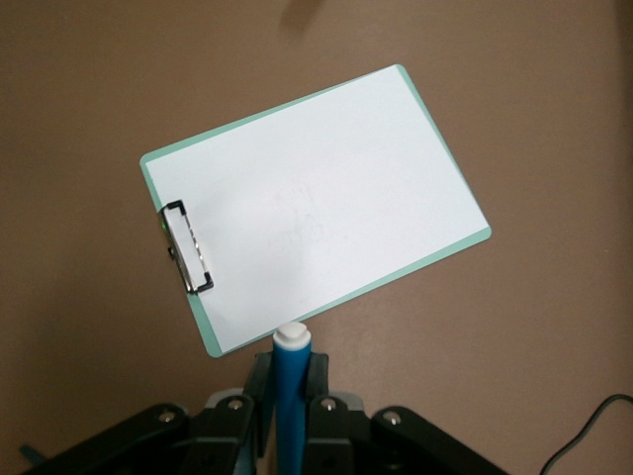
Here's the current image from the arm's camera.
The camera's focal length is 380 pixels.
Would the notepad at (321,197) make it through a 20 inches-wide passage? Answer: Yes
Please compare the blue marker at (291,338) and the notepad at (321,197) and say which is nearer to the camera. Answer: The blue marker
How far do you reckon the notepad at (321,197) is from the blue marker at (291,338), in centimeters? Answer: 26 centimeters
